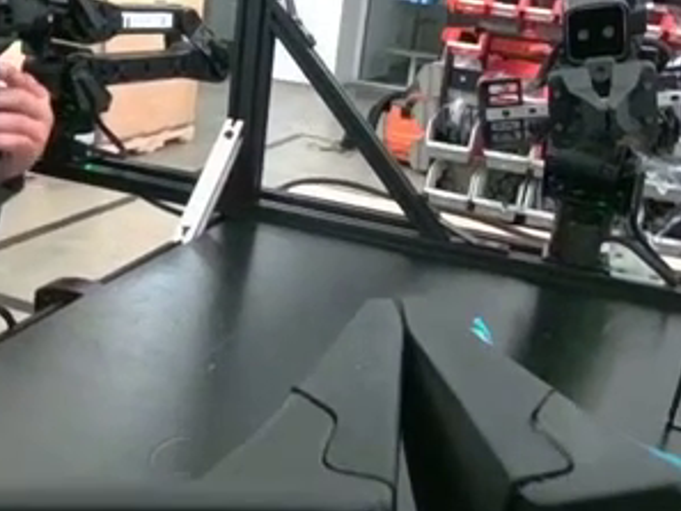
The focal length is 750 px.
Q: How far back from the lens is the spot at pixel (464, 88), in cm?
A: 243.2 cm
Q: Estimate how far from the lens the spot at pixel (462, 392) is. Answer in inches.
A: 2.9 in
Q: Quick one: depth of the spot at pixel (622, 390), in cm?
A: 54.5 cm
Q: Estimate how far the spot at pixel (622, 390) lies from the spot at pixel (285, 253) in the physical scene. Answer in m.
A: 0.333 m
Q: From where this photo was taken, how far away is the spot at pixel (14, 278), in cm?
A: 261.5 cm
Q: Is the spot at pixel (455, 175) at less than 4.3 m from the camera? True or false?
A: true
